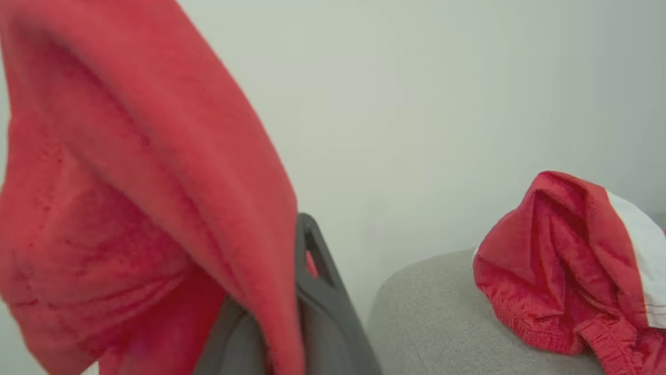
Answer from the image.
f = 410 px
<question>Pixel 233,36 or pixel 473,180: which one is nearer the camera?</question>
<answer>Pixel 233,36.</answer>
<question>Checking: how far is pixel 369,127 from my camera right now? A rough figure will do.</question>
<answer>60 centimeters.</answer>
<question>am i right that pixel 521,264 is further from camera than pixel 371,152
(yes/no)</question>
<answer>No.</answer>
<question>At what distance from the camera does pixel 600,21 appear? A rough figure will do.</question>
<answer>57 centimeters.</answer>
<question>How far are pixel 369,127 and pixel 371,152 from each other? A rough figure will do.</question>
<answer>4 centimeters.</answer>
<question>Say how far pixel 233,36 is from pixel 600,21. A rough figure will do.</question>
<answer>47 centimeters.</answer>
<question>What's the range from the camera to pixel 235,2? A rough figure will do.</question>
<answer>52 centimeters.</answer>
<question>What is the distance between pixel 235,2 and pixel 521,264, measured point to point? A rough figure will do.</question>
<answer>44 centimeters.</answer>
